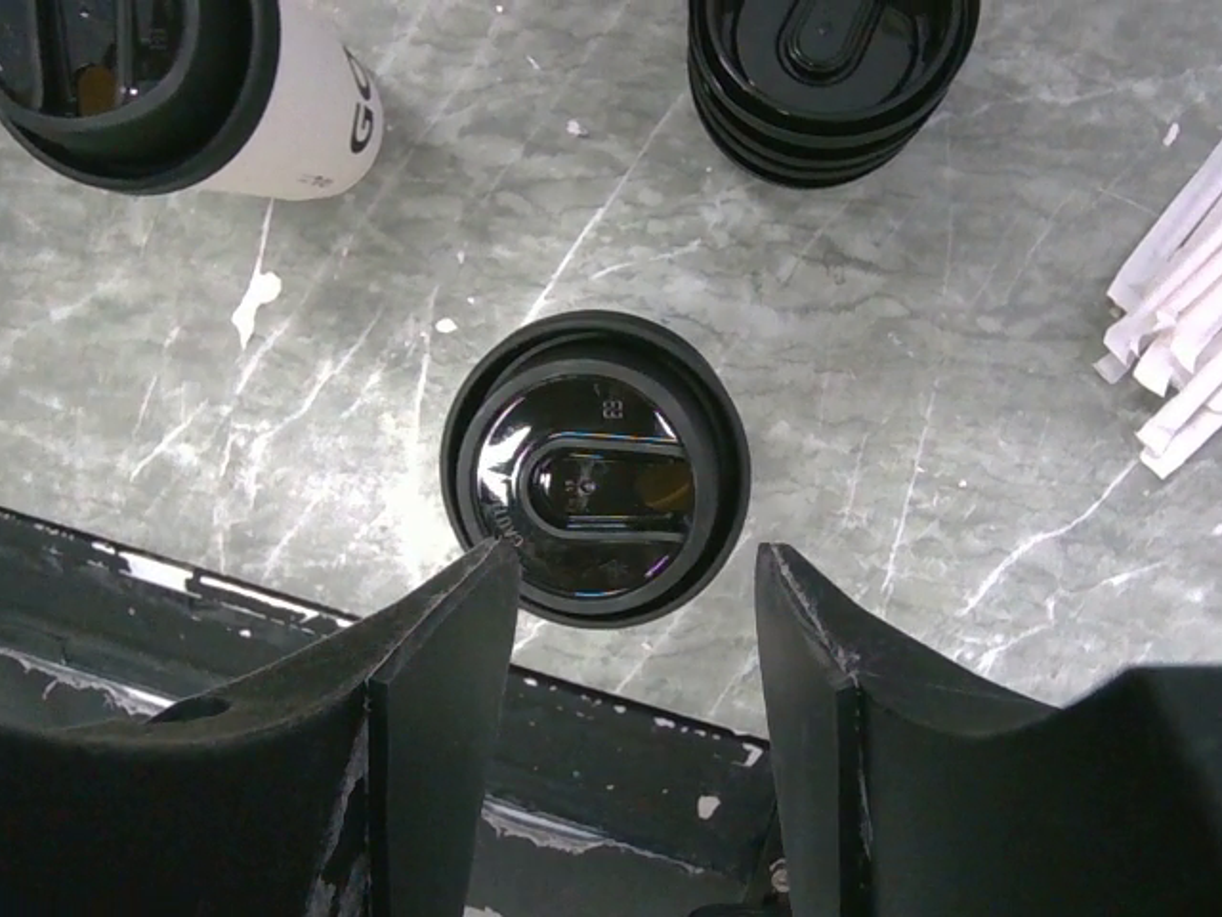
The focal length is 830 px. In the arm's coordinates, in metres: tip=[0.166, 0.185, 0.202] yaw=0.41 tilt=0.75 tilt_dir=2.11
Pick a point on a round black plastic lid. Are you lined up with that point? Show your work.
Round black plastic lid: pixel (594, 465)
Going straight down, the gripper lands at: (679, 491)
Error right in the image ≈ -0.022 m
Error up in the image ≈ 0.006 m
Image right, in the arm's axes = (cos(yaw), sin(yaw)) = (cos(0.41), sin(0.41)) = (0.917, 0.399)
Image up, in the arm's axes = (-sin(yaw), cos(yaw)) = (-0.399, 0.917)
Move = error right · image right + error up · image up = -0.022 · (0.917, 0.399) + 0.006 · (-0.399, 0.917) = (-0.023, -0.003) m
Target = tip + move = (0.166, 0.185) + (-0.023, -0.003) = (0.143, 0.182) m
Length of the move = √((-0.023)² + (-0.003)²) = 0.023 m
Lined up (within 0.02 m)? 0.023 ≥ 0.02, so no
